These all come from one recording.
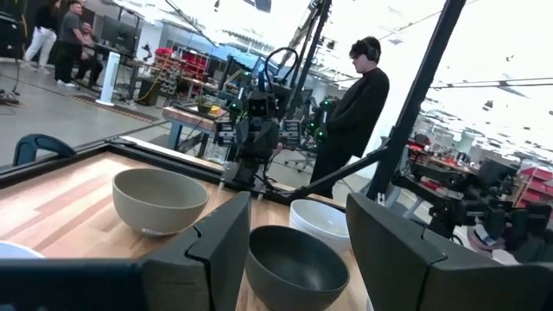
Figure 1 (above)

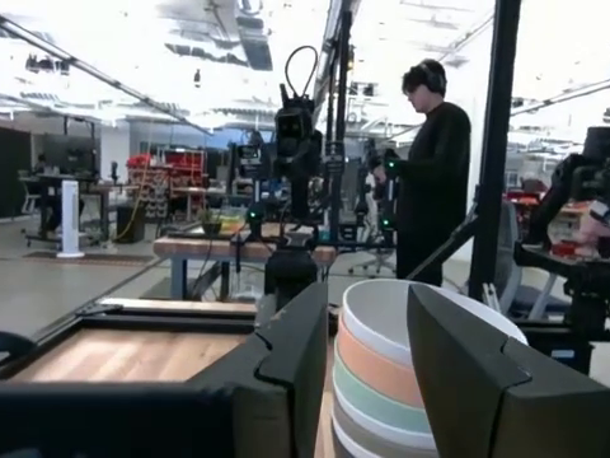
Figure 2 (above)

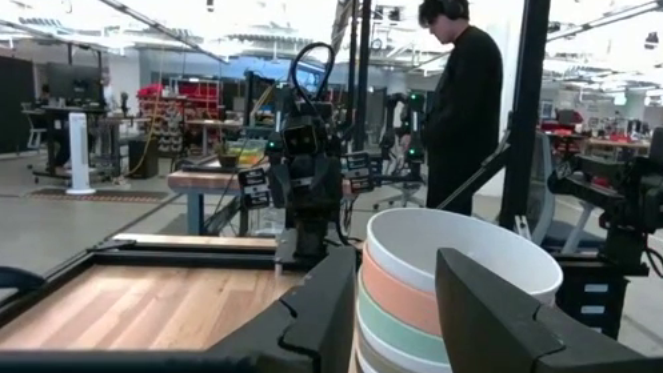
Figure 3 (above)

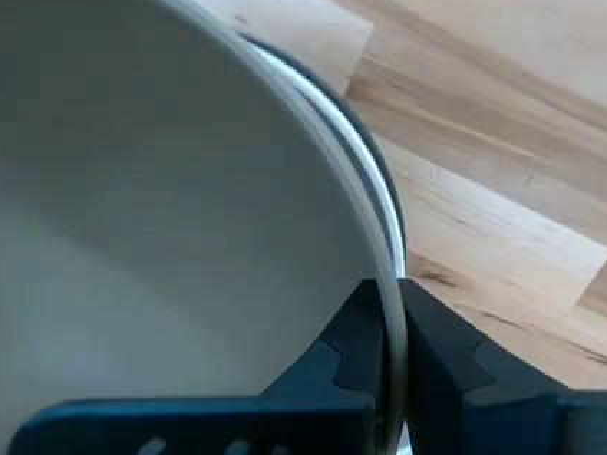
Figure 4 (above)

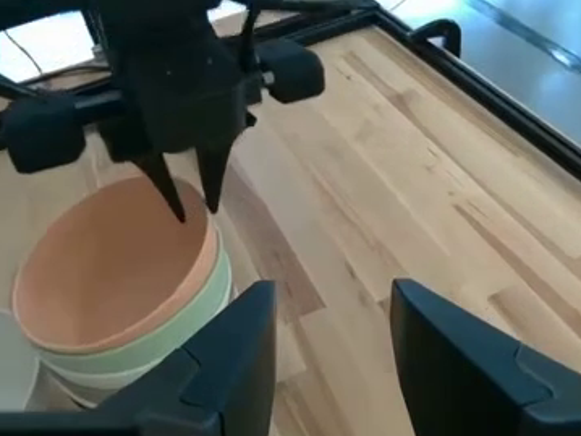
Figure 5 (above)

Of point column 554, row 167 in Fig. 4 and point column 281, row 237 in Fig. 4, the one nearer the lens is point column 281, row 237 in Fig. 4.
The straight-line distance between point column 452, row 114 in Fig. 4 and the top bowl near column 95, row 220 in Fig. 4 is 15 cm.
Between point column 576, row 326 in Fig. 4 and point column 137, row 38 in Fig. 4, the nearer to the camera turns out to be point column 137, row 38 in Fig. 4.
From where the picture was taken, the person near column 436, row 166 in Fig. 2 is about 176 cm away.
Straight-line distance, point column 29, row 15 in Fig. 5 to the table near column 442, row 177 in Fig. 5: 85 cm.
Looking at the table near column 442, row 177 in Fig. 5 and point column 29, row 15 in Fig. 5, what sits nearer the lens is the table near column 442, row 177 in Fig. 5.
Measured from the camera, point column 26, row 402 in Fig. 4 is 14 cm away.
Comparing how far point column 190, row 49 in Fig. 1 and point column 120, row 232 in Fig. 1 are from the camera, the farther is point column 190, row 49 in Fig. 1.
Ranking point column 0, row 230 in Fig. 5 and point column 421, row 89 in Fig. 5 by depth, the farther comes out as point column 421, row 89 in Fig. 5.
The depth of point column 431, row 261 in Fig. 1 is 6 cm.
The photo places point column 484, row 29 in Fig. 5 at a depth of 252 cm.
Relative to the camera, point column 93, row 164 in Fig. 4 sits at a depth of 12 cm.
